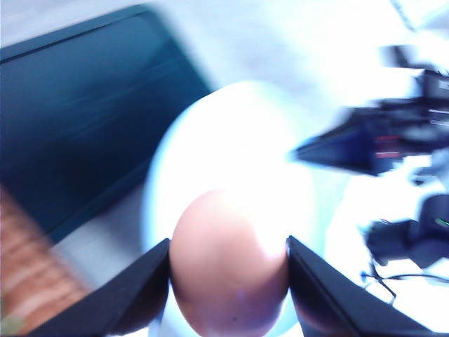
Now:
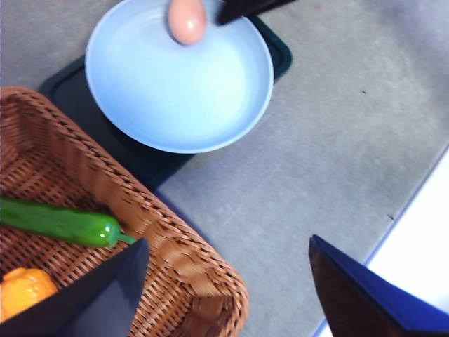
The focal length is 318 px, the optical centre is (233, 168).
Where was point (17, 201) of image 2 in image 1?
out of view
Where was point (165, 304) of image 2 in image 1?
out of view
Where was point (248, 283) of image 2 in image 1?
out of view
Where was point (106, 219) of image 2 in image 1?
out of view
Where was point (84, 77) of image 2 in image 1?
out of view
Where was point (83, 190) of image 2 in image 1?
out of view
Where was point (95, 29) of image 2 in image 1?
out of view
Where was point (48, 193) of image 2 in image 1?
out of view
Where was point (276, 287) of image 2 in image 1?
out of view
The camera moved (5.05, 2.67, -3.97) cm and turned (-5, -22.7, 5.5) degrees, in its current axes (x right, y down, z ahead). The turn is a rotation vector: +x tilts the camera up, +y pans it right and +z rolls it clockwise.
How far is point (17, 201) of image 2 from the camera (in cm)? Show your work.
Same point in image 1: out of view, so can't triangulate
Estimated depth ≈ 28.8 cm
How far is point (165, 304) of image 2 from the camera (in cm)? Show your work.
Same point in image 1: out of view, so can't triangulate
Estimated depth ≈ 30.9 cm
